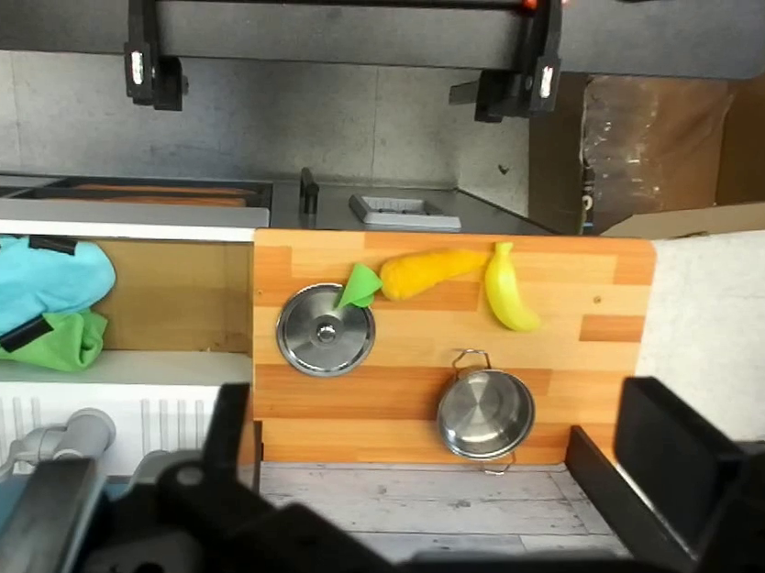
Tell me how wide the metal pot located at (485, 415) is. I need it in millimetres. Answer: Best guess: 98 mm.
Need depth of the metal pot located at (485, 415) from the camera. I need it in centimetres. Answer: Its depth is about 69.6 cm.
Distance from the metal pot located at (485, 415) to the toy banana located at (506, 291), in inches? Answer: About 5.5 in, straight-line.
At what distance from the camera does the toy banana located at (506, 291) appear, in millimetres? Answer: 637 mm.
